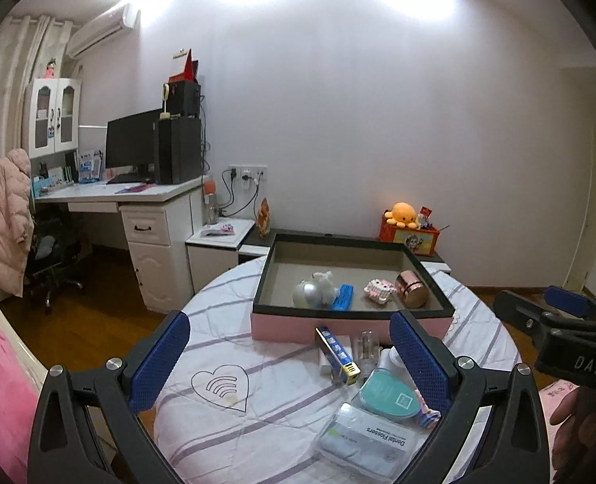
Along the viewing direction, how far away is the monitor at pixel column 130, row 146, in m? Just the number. 1.224
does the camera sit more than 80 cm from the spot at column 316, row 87 Yes
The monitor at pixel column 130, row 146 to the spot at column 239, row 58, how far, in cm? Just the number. 90.3
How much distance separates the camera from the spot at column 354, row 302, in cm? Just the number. 38.2
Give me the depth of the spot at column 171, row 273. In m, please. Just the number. 1.125
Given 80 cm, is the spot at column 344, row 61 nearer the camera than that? No
